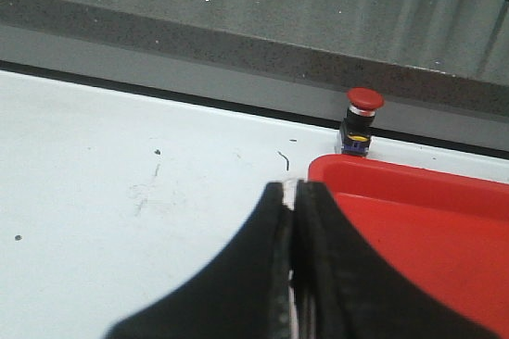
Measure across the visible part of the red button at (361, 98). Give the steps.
Actual size ≈ 3.6 cm
Opposite edges: (349, 98), (383, 98)
Apparent size = 383 − 349 = 34 px
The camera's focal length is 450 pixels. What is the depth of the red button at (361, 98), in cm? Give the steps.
Distance from the camera = focal length × actual size ÷ apparent size = 450 × 3.6 ÷ 34 = 47.6 cm
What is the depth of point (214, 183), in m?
0.41
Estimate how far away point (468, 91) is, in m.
0.53
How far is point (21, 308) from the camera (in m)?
0.27
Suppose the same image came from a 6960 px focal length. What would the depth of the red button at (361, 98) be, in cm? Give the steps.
Distance from the camera = focal length × actual size ÷ apparent size = 6960 × 3.6 ÷ 34 = 736.9 cm
